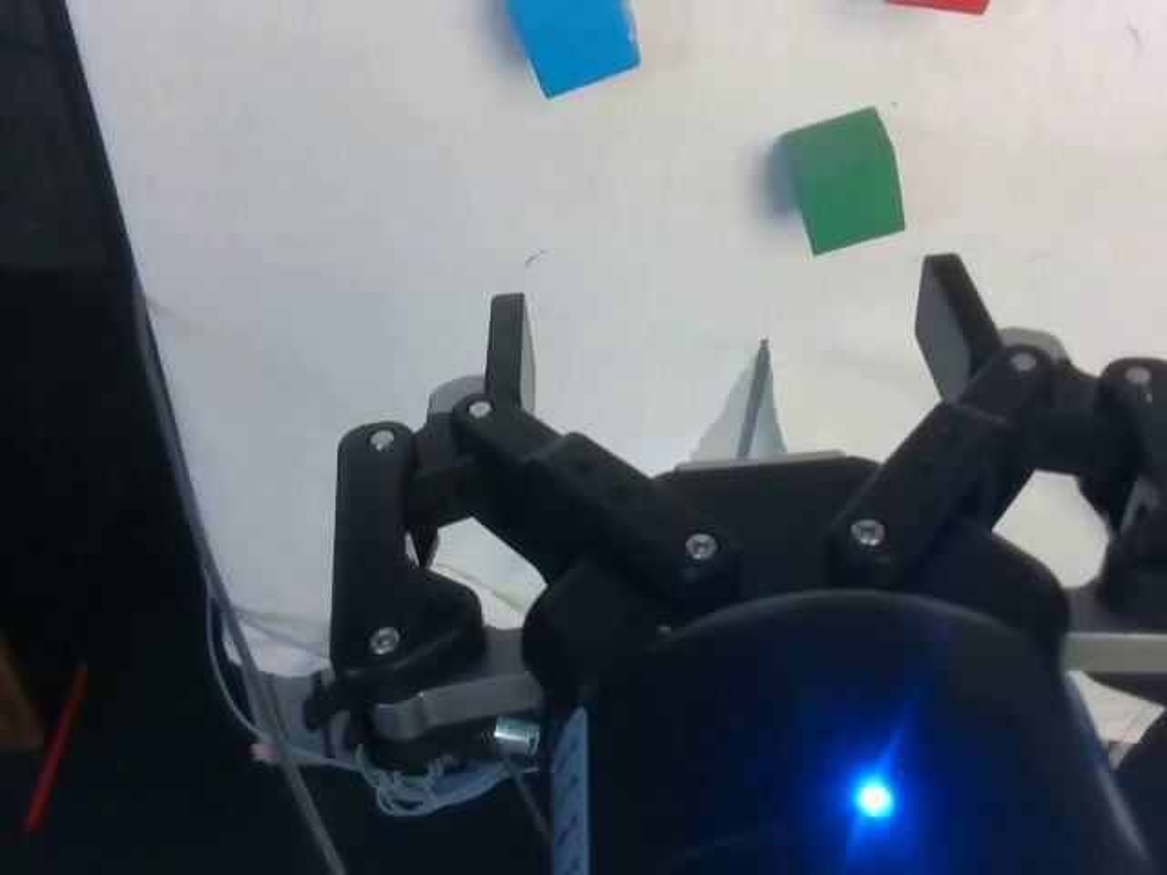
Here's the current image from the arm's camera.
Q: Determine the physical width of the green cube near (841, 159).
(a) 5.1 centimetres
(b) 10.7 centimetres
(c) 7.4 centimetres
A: a
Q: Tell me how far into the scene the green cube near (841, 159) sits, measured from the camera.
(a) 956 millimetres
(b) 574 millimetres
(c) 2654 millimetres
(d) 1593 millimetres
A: b
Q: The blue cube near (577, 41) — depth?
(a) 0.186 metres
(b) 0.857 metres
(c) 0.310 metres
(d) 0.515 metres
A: d
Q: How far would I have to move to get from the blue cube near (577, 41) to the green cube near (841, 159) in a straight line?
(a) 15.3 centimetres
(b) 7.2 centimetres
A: a
